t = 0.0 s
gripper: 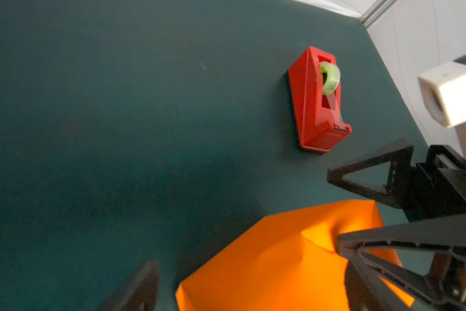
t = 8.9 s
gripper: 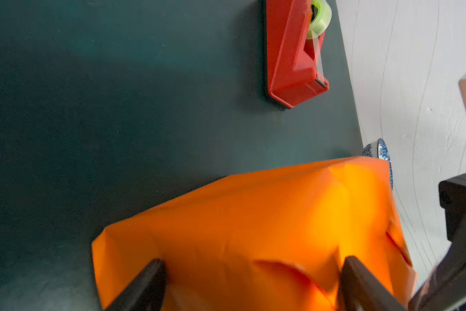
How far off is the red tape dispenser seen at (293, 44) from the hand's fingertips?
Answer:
260 mm
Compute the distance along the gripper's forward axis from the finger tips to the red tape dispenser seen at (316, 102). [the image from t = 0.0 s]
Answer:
283 mm
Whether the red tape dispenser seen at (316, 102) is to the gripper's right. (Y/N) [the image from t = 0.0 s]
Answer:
Y
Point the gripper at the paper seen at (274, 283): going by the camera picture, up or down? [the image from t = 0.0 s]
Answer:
down
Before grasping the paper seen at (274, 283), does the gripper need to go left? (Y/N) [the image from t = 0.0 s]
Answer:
N
